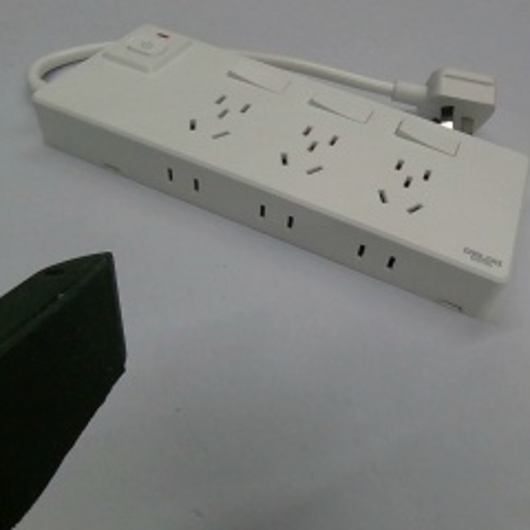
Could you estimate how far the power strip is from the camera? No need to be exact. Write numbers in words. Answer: Twenty centimetres
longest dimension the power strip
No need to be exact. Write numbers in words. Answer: Twenty-one centimetres
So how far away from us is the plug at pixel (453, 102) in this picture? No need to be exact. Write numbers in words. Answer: Twenty-four centimetres
